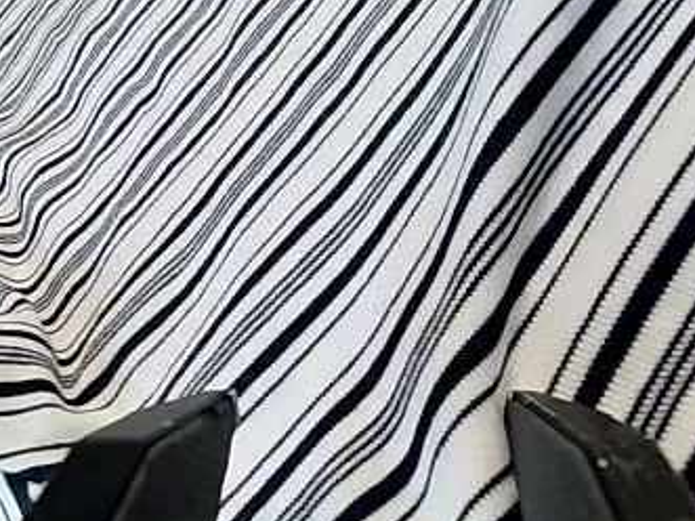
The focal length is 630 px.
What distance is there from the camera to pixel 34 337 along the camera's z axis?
0.189 metres

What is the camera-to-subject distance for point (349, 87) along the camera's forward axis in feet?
0.586

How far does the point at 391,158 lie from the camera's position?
6.04 inches

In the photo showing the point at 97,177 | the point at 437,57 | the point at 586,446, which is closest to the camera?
the point at 586,446

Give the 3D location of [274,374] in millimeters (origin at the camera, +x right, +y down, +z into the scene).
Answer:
(-16, 25, 140)

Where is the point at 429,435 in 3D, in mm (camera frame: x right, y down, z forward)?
(14, 31, 108)

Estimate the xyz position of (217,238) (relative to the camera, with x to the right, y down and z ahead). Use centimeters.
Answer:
(-3.5, -0.5, 18.0)

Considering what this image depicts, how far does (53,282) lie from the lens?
0.212 metres

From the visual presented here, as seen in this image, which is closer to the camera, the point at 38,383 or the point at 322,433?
the point at 322,433

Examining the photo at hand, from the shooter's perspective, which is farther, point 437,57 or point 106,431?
point 437,57

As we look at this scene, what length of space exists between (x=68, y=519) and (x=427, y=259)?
3.28 inches

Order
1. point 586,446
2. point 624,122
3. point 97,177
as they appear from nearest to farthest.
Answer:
point 586,446
point 624,122
point 97,177

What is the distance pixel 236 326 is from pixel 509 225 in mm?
73

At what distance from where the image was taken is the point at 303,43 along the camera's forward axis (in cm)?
20.2

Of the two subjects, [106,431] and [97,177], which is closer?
[106,431]

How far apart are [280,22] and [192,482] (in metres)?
0.168

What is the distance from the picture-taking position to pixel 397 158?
152mm

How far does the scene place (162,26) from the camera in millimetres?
261

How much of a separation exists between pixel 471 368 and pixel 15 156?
231mm

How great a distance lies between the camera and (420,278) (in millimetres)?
126

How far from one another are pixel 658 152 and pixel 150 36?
0.209 meters

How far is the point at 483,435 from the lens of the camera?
0.311 ft

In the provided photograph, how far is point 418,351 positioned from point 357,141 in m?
0.067
